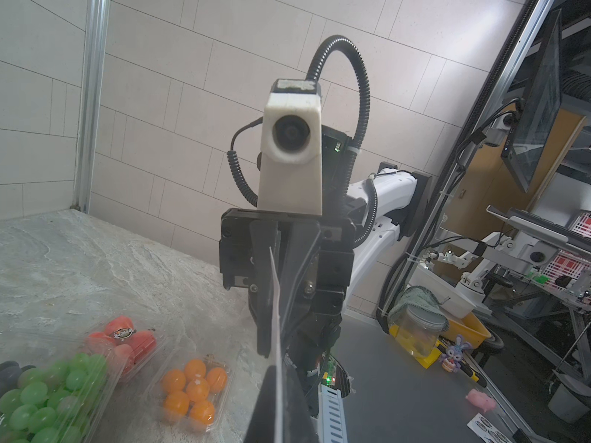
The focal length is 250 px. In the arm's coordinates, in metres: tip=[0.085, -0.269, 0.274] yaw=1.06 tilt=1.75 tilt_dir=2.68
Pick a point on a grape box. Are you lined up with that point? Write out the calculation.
Grape box: pixel (44, 402)
Spot straight below the gripper: below the picture
Error right in the picture ≈ -0.171 m
Error up in the picture ≈ 0.100 m
Picture right, in the arm's axes = (cos(yaw), sin(yaw)) = (cos(1.06), sin(1.06)) = (0.489, 0.872)
Picture up, in the arm's axes = (-sin(yaw), cos(yaw)) = (-0.872, 0.489)
Move = error right × picture right + error up × picture up = -0.171 × (0.489, 0.872) + 0.100 × (-0.872, 0.489) = (-0.171, -0.100) m
New position = tip + move = (0.085, -0.269) + (-0.171, -0.100) = (-0.086, -0.369) m
Length of the move = √((-0.171)² + (-0.100)²) = 0.198 m
Lined up (within 0.02 m)? 0.198 ≥ 0.02, so no
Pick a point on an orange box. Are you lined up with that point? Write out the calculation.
Orange box: pixel (193, 395)
Spot straight below the gripper: below the picture
Error right in the picture ≈ -0.048 m
Error up in the picture ≈ 0.183 m
Picture right, in the arm's axes = (cos(yaw), sin(yaw)) = (cos(1.06), sin(1.06)) = (0.489, 0.872)
Picture up, in the arm's axes = (-sin(yaw), cos(yaw)) = (-0.872, 0.489)
Move = error right × picture right + error up × picture up = -0.048 × (0.489, 0.872) + 0.183 × (-0.872, 0.489) = (-0.183, 0.048) m
New position = tip + move = (0.085, -0.269) + (-0.183, 0.048) = (-0.098, -0.221) m
Length of the move = √((-0.183)² + 0.048²) = 0.189 m
Lined up (within 0.02 m)? 0.189 ≥ 0.02, so no
